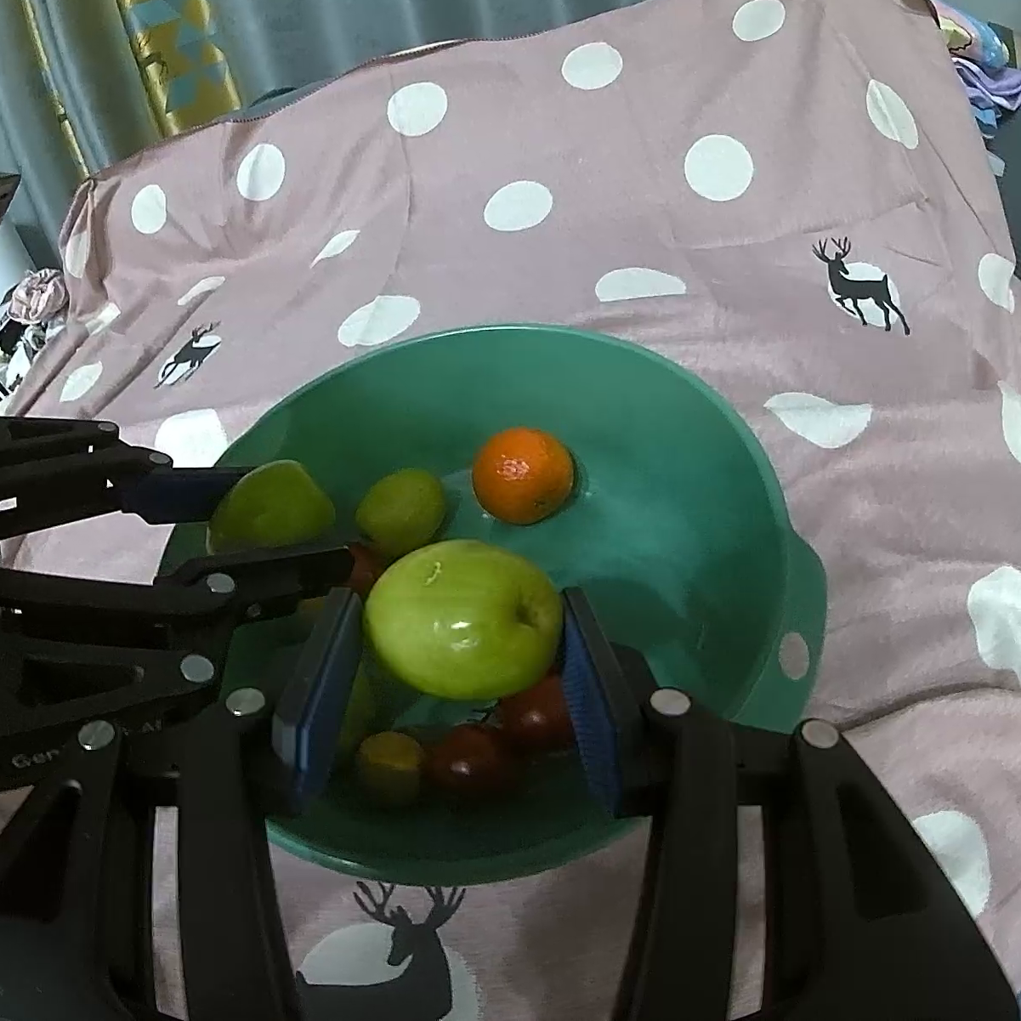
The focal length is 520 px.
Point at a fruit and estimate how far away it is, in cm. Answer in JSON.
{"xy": [461, 620], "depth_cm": 9.7}
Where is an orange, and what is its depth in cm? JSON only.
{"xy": [523, 470], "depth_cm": 21.7}
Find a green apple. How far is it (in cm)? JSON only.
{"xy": [277, 504], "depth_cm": 14.3}
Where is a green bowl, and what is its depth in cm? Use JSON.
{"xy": [688, 558], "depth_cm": 18.8}
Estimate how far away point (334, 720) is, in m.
0.09
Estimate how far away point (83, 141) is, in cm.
73.5
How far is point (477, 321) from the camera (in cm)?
36.8
